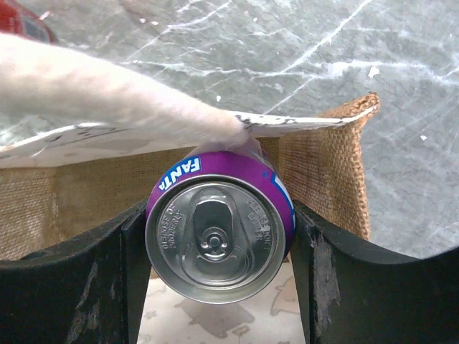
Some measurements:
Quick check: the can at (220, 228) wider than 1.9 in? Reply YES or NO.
YES
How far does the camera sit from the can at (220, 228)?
11.0 cm
